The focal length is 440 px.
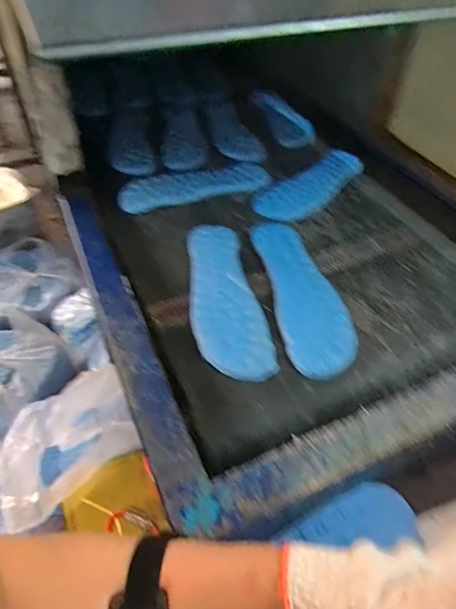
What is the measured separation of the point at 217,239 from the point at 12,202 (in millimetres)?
996

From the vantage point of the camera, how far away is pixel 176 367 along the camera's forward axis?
0.470 meters

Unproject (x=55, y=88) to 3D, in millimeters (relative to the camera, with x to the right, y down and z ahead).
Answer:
(-233, -292, 593)

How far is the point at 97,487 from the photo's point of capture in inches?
30.13

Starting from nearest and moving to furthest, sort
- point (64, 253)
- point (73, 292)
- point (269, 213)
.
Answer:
point (269, 213) < point (73, 292) < point (64, 253)

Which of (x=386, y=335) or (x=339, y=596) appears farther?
(x=386, y=335)

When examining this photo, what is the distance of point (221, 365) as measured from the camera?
46.4 centimetres

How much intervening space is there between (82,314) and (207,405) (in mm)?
801

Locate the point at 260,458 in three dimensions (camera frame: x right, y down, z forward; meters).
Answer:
(0.030, 0.140, 0.402)

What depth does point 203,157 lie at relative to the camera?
0.803 m

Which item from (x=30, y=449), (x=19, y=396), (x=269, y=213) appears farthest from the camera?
(x=19, y=396)

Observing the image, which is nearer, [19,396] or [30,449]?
[30,449]

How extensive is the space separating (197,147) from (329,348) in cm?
48.5

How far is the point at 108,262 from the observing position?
58.8 cm

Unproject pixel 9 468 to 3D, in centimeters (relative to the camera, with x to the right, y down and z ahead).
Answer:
(-38.0, 28.5, 76.1)

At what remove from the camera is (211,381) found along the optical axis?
1.505 ft

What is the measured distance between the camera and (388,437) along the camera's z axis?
416mm

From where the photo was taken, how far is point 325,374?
0.471 meters

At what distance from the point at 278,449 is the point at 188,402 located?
9.9 centimetres

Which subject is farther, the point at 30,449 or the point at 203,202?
the point at 30,449

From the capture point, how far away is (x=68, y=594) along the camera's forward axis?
279 millimetres

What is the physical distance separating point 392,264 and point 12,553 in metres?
0.523

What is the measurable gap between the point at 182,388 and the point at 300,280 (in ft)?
0.695
